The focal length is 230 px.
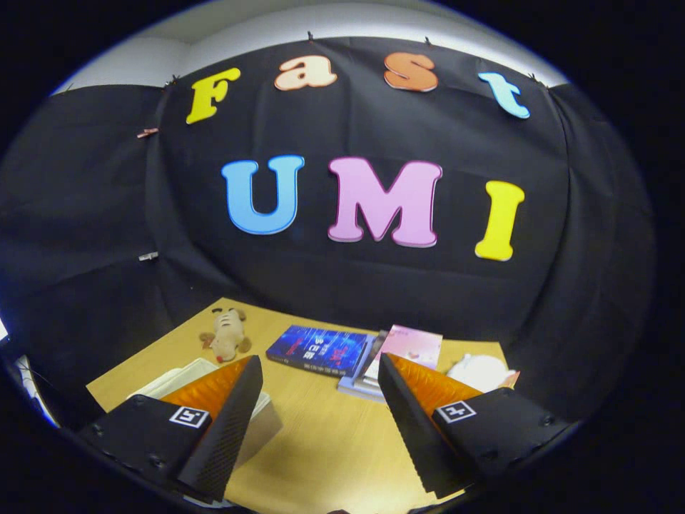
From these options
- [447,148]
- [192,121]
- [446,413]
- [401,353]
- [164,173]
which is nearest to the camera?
[446,413]

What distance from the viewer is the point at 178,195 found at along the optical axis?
0.847 meters

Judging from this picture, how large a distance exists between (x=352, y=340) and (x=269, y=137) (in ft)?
2.654

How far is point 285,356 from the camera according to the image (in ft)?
1.841

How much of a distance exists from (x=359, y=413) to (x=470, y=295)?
1.978 ft

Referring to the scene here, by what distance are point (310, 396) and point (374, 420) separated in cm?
17.3

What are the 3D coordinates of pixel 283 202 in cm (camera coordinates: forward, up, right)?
(77.6, 22.0, -20.1)

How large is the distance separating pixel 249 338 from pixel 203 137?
0.931 metres

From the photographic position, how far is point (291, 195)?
0.763m

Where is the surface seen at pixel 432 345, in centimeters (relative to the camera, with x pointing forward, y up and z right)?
(55.6, -26.9, 24.9)

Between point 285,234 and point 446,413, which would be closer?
point 446,413

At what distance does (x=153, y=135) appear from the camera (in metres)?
0.718

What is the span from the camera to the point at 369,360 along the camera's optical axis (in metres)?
0.539

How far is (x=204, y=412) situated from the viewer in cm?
6.0

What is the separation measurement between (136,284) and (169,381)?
807 millimetres

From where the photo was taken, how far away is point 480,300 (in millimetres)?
763

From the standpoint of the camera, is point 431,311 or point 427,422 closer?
point 427,422

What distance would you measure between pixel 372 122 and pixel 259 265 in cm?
72.9

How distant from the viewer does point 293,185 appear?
74.8cm

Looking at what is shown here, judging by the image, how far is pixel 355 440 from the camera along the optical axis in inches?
13.48

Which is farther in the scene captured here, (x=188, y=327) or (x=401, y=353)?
(x=188, y=327)

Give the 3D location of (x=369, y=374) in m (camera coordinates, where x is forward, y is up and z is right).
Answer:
(0.460, -0.298, 0.066)

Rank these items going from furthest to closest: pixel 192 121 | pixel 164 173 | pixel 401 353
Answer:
1. pixel 164 173
2. pixel 192 121
3. pixel 401 353
